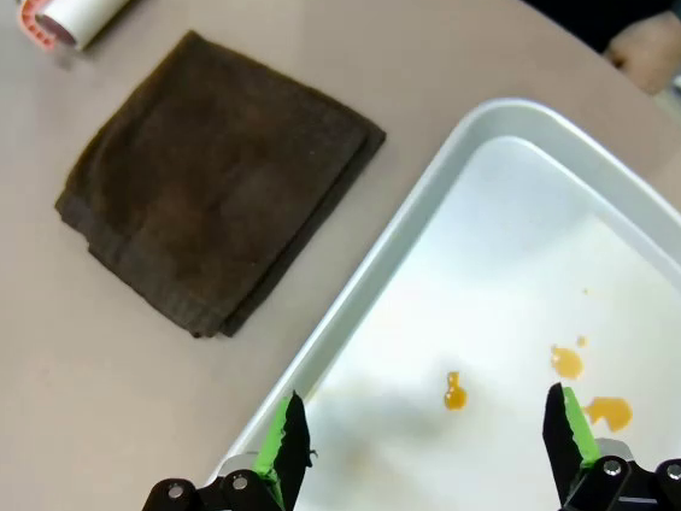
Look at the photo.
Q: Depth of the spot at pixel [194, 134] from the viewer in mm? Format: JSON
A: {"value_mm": 260}
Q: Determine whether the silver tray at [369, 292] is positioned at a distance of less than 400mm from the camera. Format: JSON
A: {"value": true}
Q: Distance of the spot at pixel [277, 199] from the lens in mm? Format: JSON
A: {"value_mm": 251}
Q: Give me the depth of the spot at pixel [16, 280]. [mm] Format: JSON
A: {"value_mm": 256}
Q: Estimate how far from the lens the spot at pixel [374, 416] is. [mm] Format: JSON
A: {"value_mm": 234}
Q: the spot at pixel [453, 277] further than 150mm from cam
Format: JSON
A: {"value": true}
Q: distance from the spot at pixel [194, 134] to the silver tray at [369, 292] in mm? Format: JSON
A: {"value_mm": 146}
